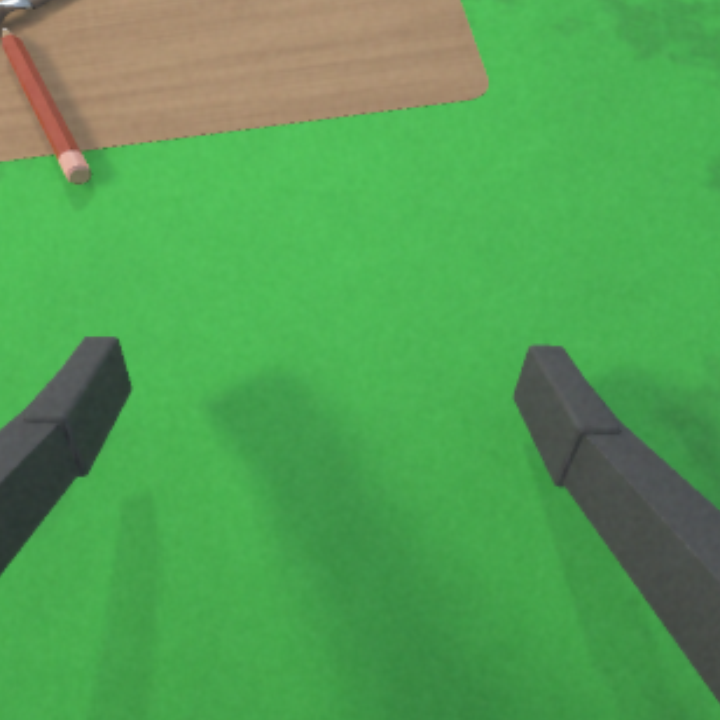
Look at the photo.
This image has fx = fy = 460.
Fingertips to the pencil at (45, 111), what's the distance? Answer in a sentence.
Answer:
The gap between the jaw tips and the pencil at (45, 111) is about 156 millimetres.
What is the Euclidean distance from the gripper fingertips to point (405, 57)? Answer in a sentence.
Answer:
Point (405, 57) lies roughly 142 millimetres from the fingertips.
In 3D, how far are the fingertips from point (510, 24)? Answer in a sentence.
Answer:
The gap between the jaw tips and point (510, 24) is about 172 millimetres.
